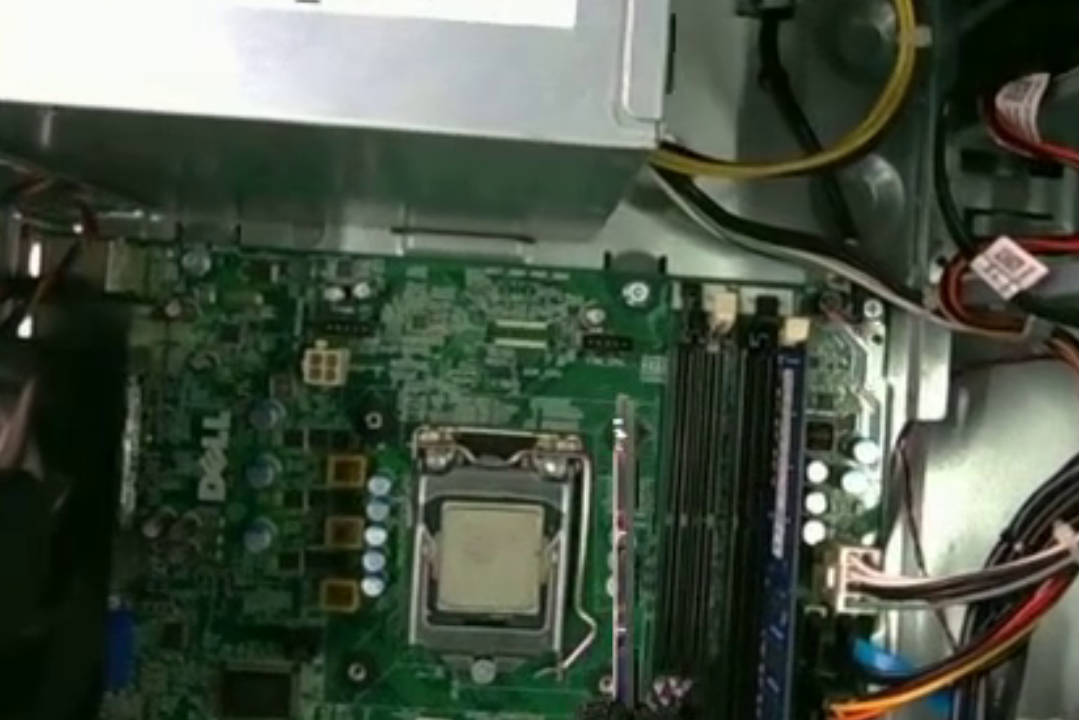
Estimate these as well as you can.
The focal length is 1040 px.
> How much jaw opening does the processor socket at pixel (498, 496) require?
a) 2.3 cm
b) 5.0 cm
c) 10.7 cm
b
